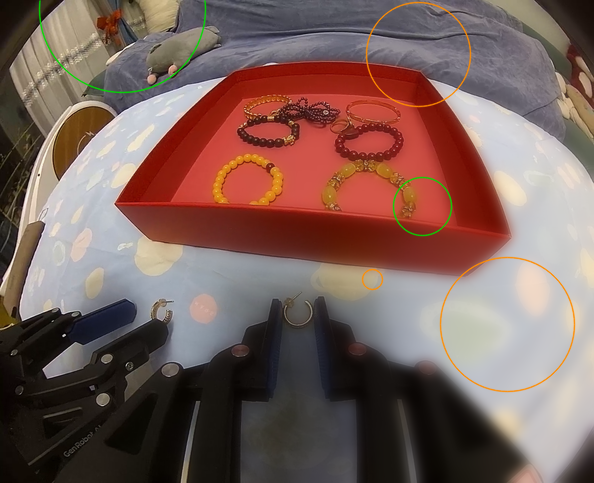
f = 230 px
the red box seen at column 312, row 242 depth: 4.6 inches
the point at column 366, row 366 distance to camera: 2.7 inches
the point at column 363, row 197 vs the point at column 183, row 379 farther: The point at column 363, row 197
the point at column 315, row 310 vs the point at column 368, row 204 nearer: The point at column 315, row 310
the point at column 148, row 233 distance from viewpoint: 5.9 inches
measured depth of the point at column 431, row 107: 6.8 inches
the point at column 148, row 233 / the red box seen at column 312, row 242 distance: 5.0 inches
